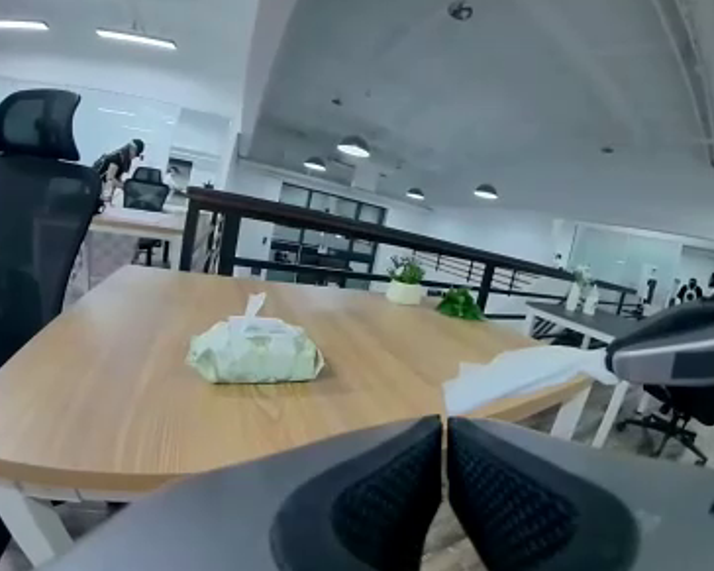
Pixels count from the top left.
### Guess how far the point at [310, 65] is from the lens. Give it in cm. No need to be exact. Say it as you would aloud.
three hundred eighty centimetres

### Pick the farther one: the point at [328, 432] or the point at [573, 101].
the point at [573, 101]

### Does the point at [371, 110] fall at a range of less than 600 centimetres from the camera? Yes or no?
yes

### Could you estimate how far the point at [201, 81] is from the camera, in cm? No need to be exact. Say it as you would aloud.
four hundred twenty-four centimetres

### If I'm looking through this camera, how far away is the point at [432, 83], in cm? No need to be exact. Say it as you would aloud.
three hundred sixty centimetres

### Camera distance of the point at [379, 210], in cm? No need to be exact. Say it as you would aloud.
six hundred fifty-nine centimetres

### how far away is the point at [328, 432] from the point at [379, 210]
Give it in cm. No need to be exact. Say it as you would aloud.
six hundred fifty-four centimetres

